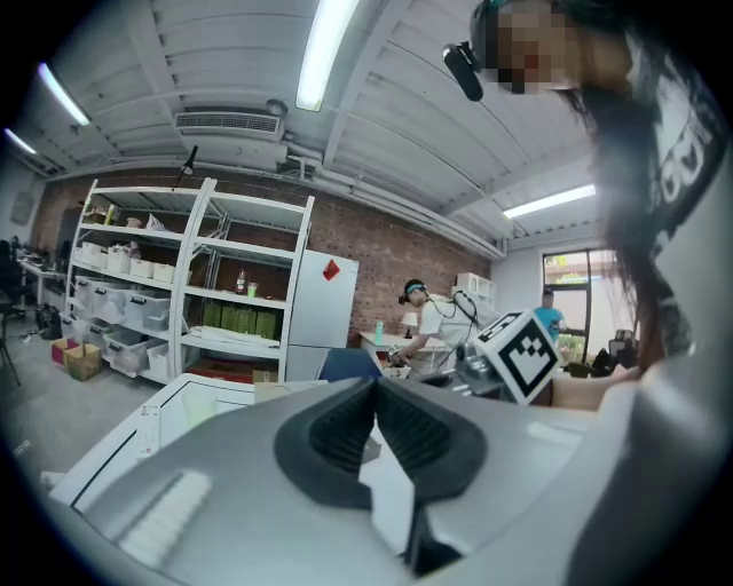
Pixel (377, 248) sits 238 centimeters from the camera.
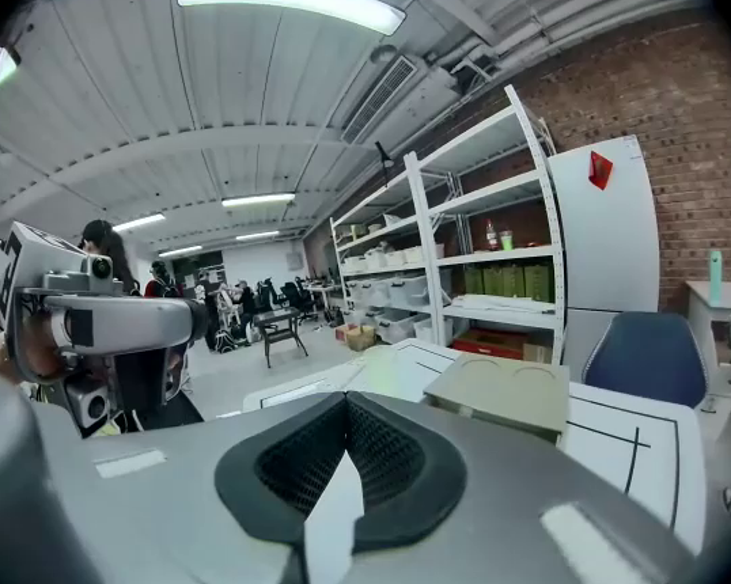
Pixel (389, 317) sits 245 centimeters from the camera.
